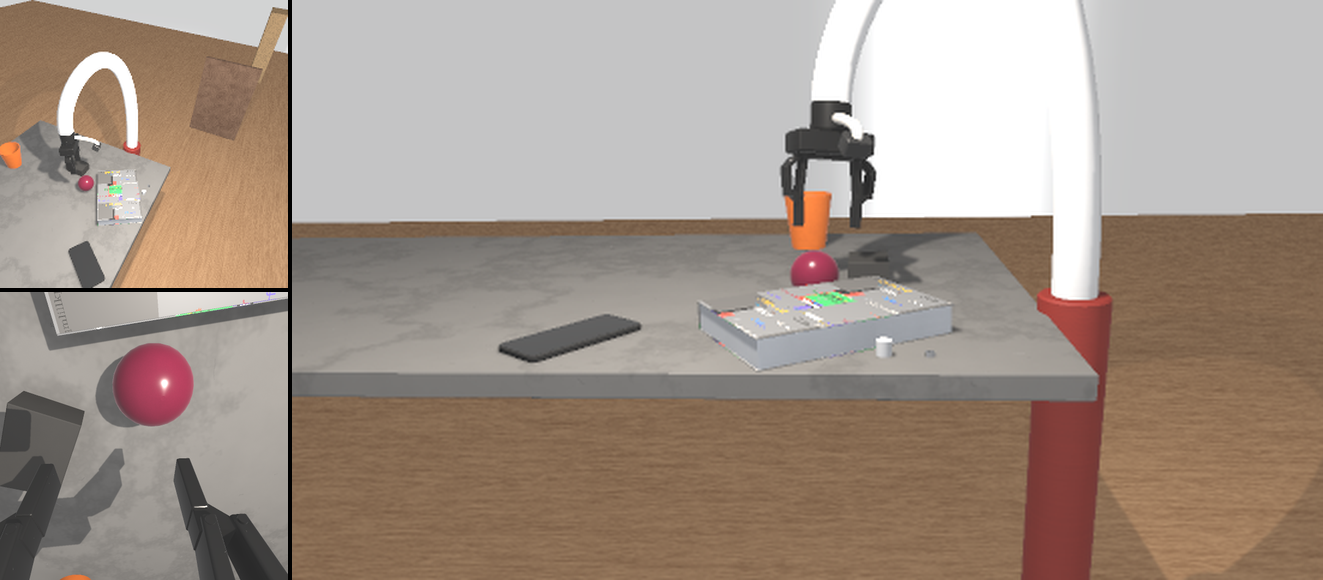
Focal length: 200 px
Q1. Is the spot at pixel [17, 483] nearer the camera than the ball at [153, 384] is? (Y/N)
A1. N

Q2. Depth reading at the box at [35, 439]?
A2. roughly 16.2cm

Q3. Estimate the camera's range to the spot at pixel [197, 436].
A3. roughly 23.7cm

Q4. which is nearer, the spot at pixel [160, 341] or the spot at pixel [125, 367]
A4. the spot at pixel [125, 367]

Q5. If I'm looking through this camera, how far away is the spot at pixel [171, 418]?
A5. roughly 15.4cm

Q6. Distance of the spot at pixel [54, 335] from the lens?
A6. roughly 16.2cm

